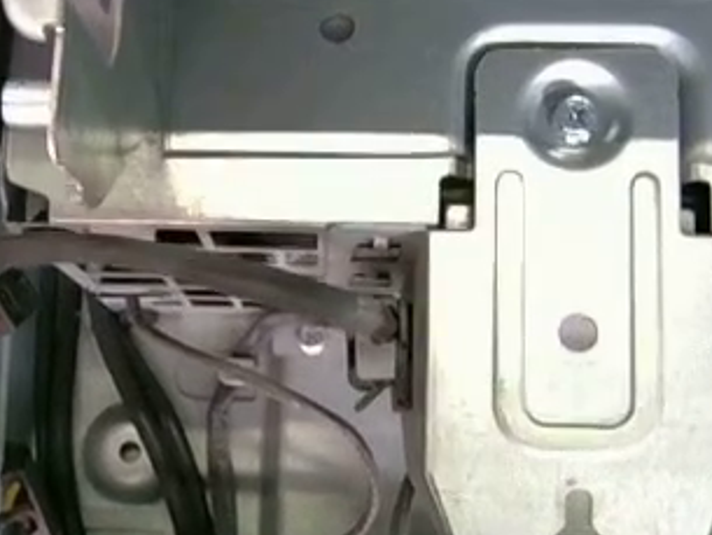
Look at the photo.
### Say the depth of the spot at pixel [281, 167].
15.2 cm.

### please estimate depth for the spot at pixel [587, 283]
15.2 cm.

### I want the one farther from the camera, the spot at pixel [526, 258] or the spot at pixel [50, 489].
The spot at pixel [50, 489].

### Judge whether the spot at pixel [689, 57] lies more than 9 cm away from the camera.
Yes.

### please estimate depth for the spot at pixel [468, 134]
15.6 cm.

